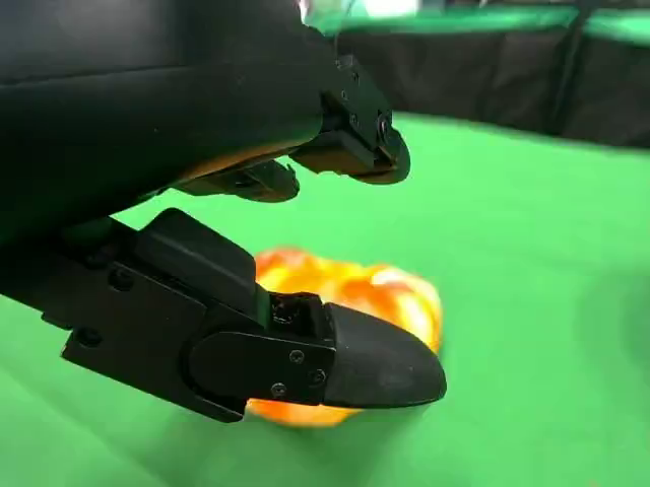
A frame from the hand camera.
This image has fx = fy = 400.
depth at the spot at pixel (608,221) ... 11.9 inches
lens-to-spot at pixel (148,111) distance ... 2.4 inches
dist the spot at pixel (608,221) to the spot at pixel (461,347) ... 7.6 inches
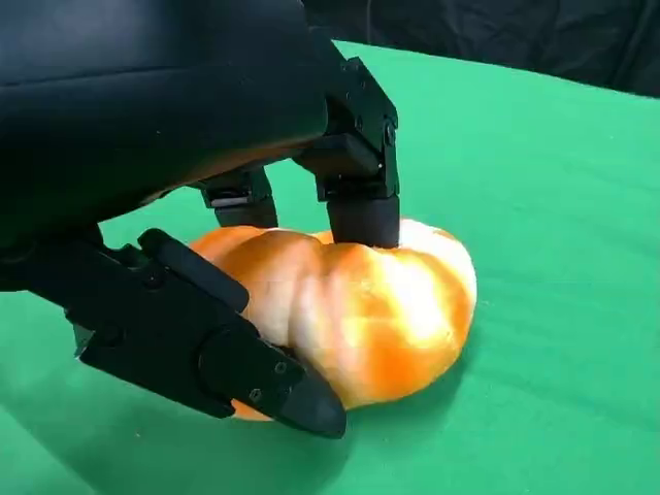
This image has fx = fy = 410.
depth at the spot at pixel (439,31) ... 33.2 inches
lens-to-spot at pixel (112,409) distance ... 5.3 inches
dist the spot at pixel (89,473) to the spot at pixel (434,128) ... 12.0 inches
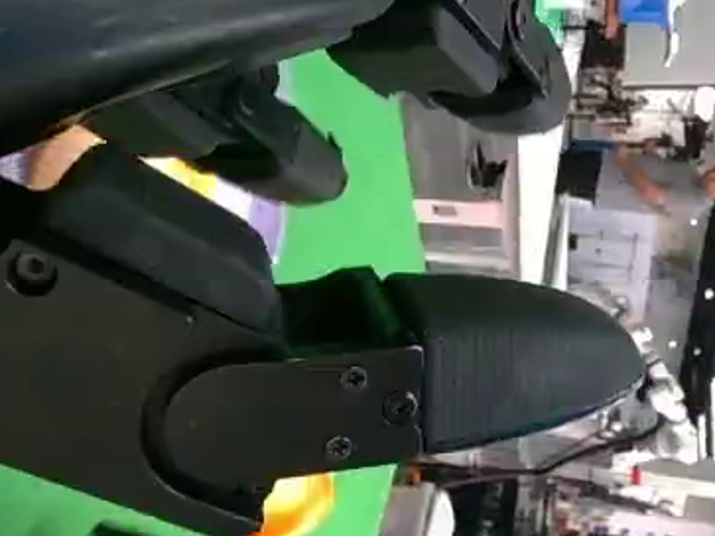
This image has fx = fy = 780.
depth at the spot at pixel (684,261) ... 220.5 inches
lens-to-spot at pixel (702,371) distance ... 229.9 inches
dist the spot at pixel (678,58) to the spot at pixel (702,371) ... 197.7 inches
